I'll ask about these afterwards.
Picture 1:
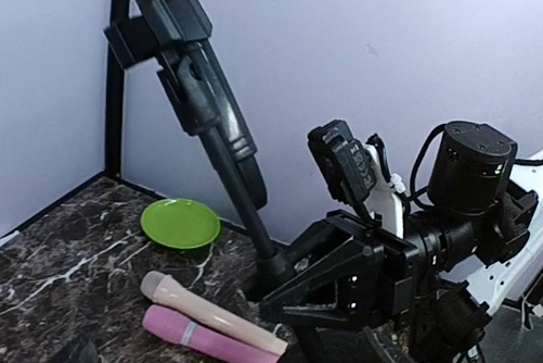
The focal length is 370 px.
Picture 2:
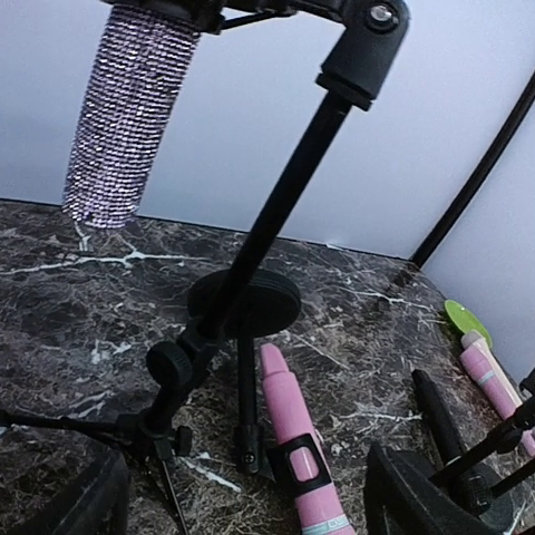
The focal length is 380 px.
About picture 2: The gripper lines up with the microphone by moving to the left.
